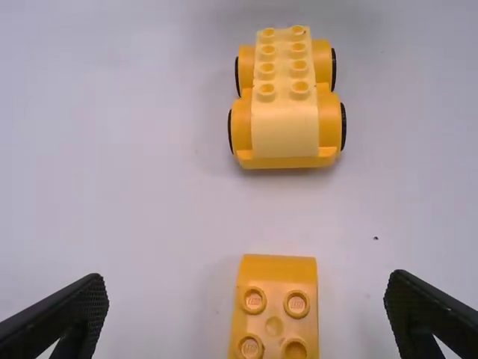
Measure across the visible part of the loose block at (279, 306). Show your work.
Real span ≈ 3.0 cm
Opposite edges: (234, 306), (317, 306)
Span in the image = 317 − 234 = 83 px
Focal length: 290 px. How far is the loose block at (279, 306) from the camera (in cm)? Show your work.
Depth = focal length × real span ÷ span in the image = 290 × 3.0 ÷ 83 = 10.5 cm
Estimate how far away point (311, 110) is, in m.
0.14
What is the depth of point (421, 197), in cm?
14.4
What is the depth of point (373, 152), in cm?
16.2
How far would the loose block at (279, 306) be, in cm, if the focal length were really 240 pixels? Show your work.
Depth = focal length × real span ÷ span in the image = 240 × 3.0 ÷ 83 = 8.7 cm
